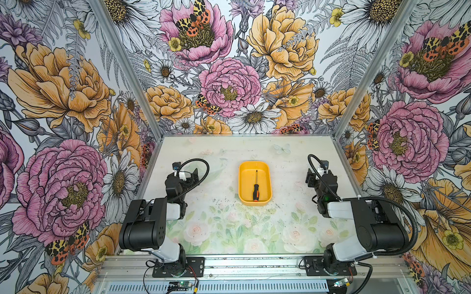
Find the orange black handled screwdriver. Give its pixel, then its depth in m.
(256, 193), 0.931 m
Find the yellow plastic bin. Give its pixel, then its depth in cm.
(247, 169), 103.5 cm
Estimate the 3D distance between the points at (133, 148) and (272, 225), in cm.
80.8
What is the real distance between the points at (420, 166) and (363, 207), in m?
0.41
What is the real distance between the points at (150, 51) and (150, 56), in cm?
2.3
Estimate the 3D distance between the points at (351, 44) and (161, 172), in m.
1.16
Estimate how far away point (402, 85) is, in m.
0.78
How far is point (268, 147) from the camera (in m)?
1.19
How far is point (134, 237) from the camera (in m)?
0.45
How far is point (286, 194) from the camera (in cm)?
97.6
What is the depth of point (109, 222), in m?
0.81
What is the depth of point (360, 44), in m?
0.86
